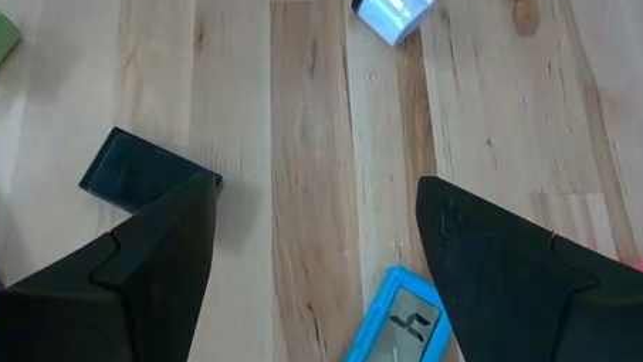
Input: On the image's horizontal axis, does the white plug fall left or right of the black block at pixel (145,171)?
Output: right
Input: To get the black block at pixel (145,171) onto the white plug, is the required image direction down or up?
Output: up
Input: Can you tell me whether moving the gripper 8 centimeters forward would leave its fingertips short of the black block at pixel (145,171)?
Output: yes
